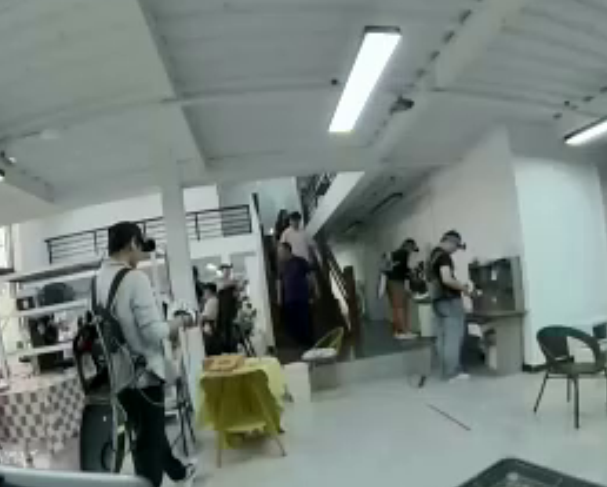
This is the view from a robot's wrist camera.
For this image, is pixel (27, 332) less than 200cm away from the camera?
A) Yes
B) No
B
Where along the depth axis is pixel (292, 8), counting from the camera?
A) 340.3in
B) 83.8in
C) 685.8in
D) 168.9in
B
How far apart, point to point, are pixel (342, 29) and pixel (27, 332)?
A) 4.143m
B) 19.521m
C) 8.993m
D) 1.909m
A
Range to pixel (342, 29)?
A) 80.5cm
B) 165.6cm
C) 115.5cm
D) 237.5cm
D
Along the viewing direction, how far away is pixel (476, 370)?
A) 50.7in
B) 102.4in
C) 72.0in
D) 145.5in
D
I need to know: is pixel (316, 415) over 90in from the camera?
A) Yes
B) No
A
